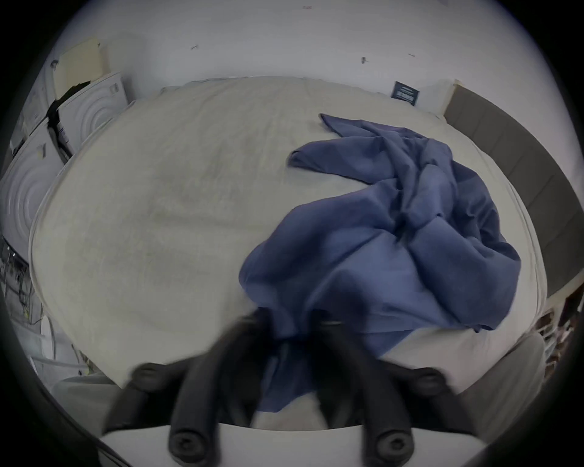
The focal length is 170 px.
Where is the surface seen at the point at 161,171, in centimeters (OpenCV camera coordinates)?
(-17.1, -8.3, 17.4)

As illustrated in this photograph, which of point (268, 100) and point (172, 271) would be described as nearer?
point (172, 271)

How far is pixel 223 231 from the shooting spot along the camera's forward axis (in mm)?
139

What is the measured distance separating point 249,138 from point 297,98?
251mm

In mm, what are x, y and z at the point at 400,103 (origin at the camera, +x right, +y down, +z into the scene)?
(518, -626, 562)

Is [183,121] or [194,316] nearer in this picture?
[194,316]

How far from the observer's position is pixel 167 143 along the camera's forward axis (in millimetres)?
210

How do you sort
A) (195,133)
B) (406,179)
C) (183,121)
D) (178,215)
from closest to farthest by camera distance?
(178,215) < (406,179) < (195,133) < (183,121)

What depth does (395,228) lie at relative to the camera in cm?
14.5

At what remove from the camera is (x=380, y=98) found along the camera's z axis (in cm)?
52.0

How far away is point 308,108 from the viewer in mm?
297

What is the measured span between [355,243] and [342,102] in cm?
43.2

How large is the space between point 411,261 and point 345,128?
0.721 feet

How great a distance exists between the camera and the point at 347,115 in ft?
0.986

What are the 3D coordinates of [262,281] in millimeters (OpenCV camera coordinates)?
(-20, 32, 116)

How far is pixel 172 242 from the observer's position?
129 millimetres

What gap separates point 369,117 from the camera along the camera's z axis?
312 mm

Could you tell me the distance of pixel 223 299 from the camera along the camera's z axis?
0.369 feet

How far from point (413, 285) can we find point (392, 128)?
0.292m

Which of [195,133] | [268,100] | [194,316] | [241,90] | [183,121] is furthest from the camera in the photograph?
[241,90]

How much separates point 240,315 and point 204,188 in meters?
0.129

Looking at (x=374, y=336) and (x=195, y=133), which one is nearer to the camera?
(x=374, y=336)

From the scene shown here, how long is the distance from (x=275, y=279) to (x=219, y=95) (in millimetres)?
518
